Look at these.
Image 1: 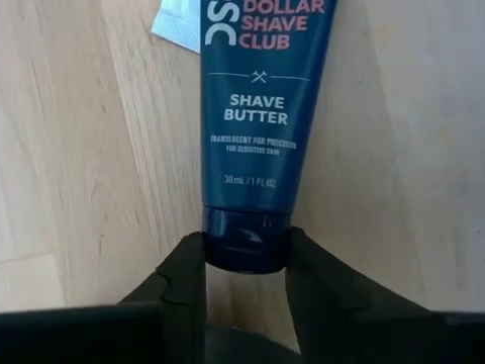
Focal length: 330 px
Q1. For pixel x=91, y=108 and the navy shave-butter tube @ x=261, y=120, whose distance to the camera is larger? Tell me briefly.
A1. I'd go with pixel x=91, y=108.

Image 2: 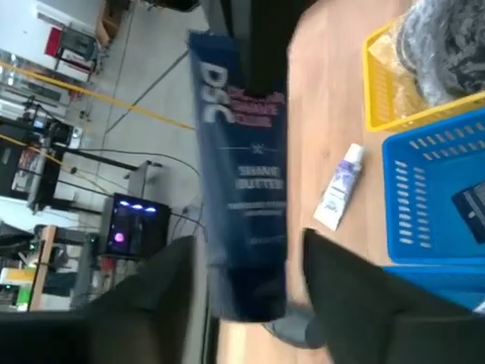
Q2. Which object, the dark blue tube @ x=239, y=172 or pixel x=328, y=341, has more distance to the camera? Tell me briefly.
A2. the dark blue tube @ x=239, y=172

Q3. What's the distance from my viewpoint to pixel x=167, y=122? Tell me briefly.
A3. It's roughly 326.6 cm from the lens.

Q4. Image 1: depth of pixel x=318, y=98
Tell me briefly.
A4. Maybe 10.5 cm.

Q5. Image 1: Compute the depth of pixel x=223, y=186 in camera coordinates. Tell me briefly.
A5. Somewhere near 9.0 cm.

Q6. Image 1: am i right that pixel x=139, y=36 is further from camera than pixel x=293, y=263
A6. yes

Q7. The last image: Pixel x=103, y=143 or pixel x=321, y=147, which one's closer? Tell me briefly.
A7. Pixel x=321, y=147 sits closer.

